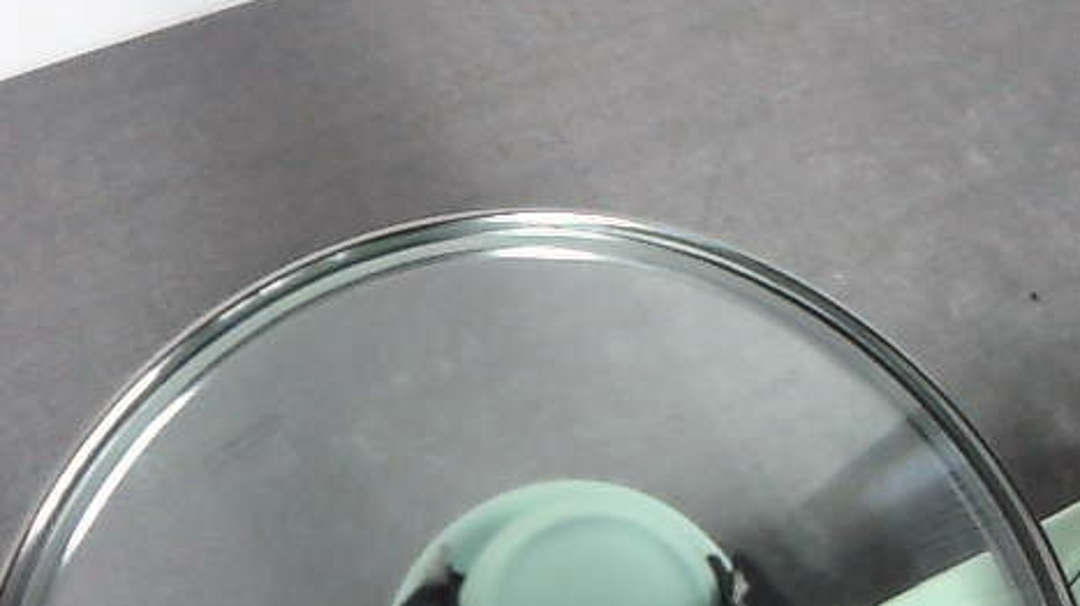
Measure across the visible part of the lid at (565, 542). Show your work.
Actual span ~ 15.2 cm
Edges: (14, 555), (1036, 531)
Span in the image = sqrt((1036 - 14)**2 + (555 - 531)**2) = 1022 px
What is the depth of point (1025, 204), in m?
0.477
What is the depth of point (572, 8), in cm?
51.0
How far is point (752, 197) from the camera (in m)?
0.470
